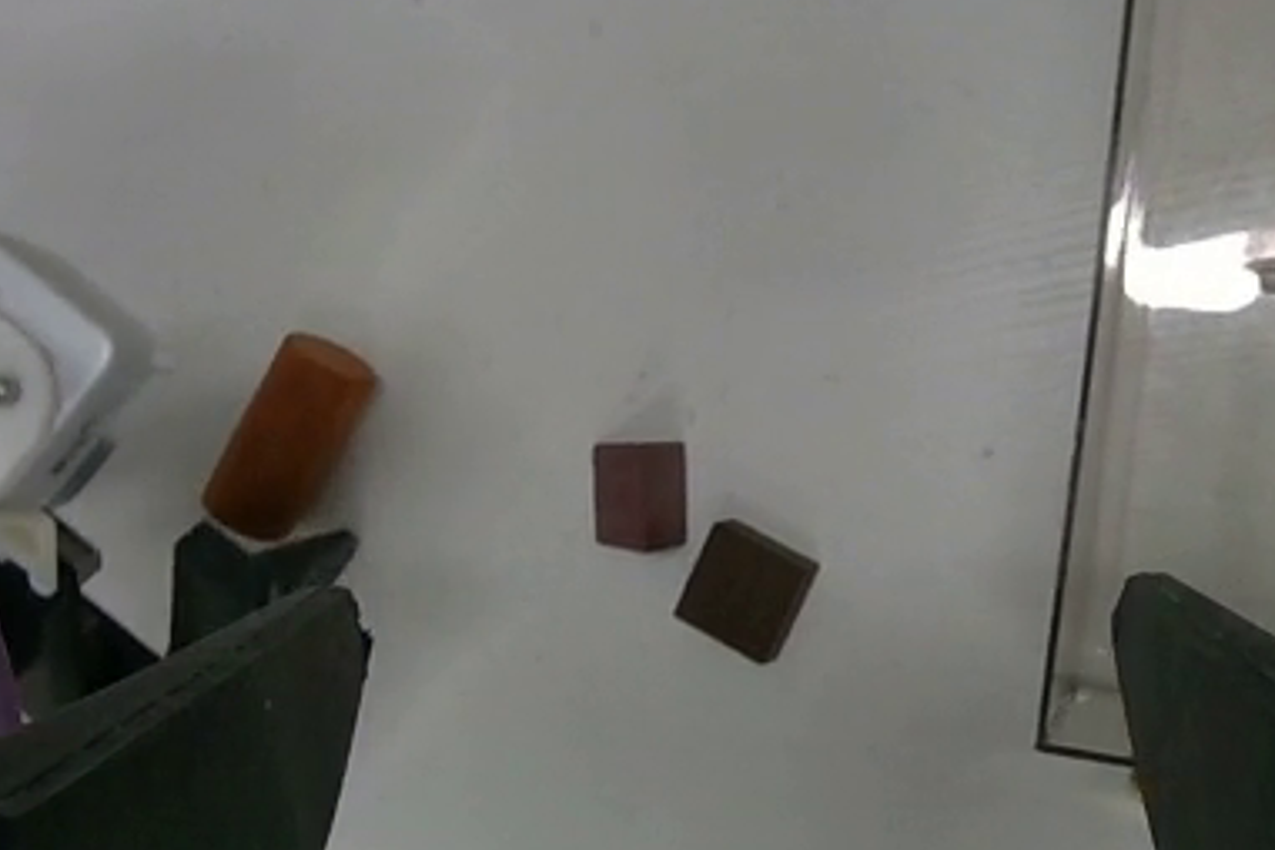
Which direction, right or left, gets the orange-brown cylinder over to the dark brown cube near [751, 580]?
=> right
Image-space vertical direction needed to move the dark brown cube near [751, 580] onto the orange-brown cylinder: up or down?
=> up
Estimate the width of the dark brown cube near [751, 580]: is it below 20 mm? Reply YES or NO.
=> NO
